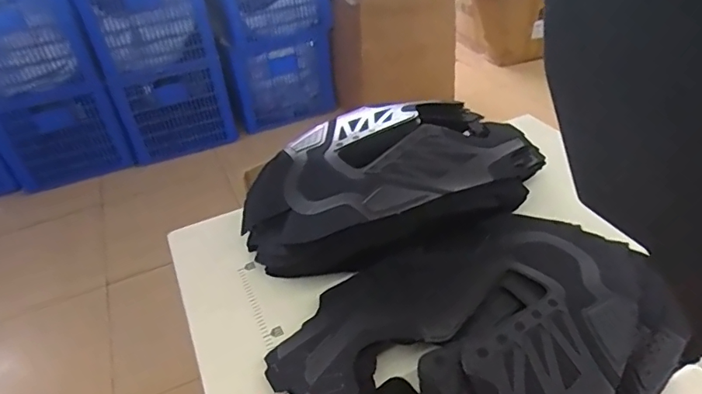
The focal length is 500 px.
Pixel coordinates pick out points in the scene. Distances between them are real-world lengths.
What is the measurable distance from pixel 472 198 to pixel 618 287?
151 mm

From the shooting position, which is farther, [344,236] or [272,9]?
[272,9]

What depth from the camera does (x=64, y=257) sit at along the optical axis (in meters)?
1.72

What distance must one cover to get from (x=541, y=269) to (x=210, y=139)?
201.6 centimetres

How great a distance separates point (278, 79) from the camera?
2.22 m

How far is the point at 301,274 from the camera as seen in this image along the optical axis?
509 mm

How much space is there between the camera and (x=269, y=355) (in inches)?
17.24

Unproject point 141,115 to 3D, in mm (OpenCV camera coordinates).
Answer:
(-847, -328, 2012)

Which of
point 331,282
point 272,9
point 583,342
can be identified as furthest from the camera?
point 272,9

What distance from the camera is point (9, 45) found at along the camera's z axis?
1648 mm

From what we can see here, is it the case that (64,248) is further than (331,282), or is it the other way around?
(64,248)

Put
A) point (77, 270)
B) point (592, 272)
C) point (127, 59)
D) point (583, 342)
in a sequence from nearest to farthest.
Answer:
point (583, 342)
point (592, 272)
point (77, 270)
point (127, 59)

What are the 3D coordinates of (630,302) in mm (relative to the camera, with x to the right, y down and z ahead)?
(237, 89, 422)

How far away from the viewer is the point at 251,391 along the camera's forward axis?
0.42 m

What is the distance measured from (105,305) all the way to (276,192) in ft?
4.29

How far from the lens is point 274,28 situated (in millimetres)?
2220

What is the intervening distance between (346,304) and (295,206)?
0.12 meters

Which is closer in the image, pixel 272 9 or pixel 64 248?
pixel 64 248

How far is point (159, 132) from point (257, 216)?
1.76 meters

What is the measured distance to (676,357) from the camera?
376 mm

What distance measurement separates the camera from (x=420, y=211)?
0.49 meters

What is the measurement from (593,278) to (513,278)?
0.230 feet

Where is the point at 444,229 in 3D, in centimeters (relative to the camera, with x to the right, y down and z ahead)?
(9.7, 3.3, 51.3)
